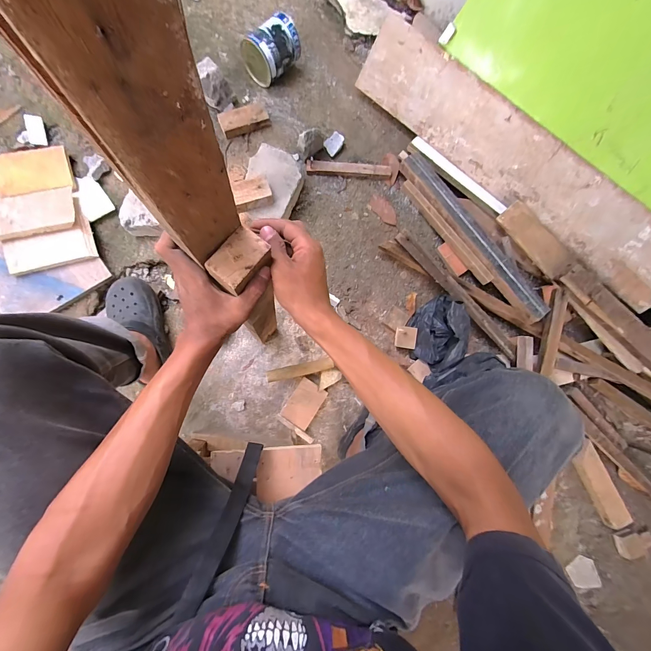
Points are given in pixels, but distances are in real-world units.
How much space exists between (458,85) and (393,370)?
2.795 ft

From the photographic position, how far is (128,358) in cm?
55.7

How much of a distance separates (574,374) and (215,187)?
103.3 centimetres

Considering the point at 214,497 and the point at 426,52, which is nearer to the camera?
the point at 214,497

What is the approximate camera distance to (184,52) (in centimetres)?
14.2

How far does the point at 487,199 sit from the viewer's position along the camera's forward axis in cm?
87.8

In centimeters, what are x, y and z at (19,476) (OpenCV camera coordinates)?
(-27.2, 13.5, 26.0)

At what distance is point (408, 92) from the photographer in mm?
863

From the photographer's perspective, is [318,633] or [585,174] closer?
[318,633]

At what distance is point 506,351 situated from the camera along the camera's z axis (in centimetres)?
82.1

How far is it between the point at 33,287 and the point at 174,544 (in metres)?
0.736

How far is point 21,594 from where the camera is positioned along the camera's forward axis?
21.2 centimetres

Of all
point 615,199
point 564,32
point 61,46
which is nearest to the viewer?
point 61,46

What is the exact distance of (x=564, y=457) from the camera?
0.336 meters

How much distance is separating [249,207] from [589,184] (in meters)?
0.826

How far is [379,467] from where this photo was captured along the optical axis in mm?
422

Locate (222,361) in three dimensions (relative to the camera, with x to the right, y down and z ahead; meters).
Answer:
(-0.267, 0.096, 0.781)

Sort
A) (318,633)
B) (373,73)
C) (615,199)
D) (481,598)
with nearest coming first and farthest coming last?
1. (481,598)
2. (318,633)
3. (615,199)
4. (373,73)

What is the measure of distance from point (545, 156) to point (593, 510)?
951mm

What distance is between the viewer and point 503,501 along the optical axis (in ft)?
0.901

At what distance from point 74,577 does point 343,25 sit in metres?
1.336

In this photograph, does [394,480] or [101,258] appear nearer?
[394,480]

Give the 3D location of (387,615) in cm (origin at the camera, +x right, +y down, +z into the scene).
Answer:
(7.3, 34.5, 36.1)
